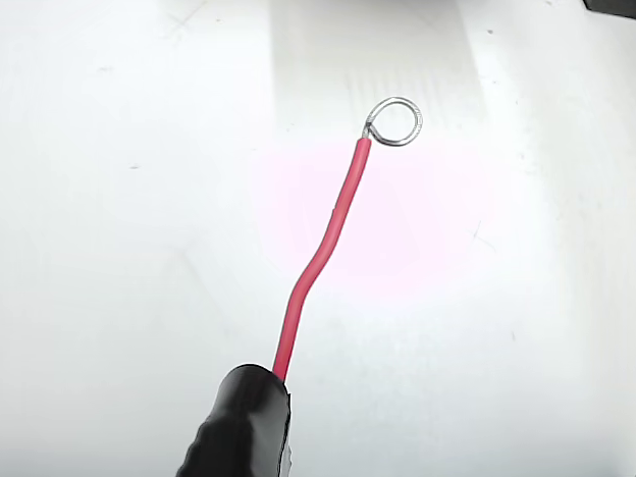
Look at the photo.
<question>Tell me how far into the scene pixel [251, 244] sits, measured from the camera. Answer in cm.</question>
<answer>The camera is 25.5 cm from pixel [251, 244].</answer>
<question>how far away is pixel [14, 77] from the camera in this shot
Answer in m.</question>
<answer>0.287 m from the camera.</answer>
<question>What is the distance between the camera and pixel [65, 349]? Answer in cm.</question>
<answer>It's roughly 23.4 cm from the lens.</answer>
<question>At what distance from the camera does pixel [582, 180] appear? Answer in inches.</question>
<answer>10.8 in or so.</answer>
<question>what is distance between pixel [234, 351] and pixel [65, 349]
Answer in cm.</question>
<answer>Approximately 6.2 cm.</answer>
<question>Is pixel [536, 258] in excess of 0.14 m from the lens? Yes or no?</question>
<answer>Yes</answer>
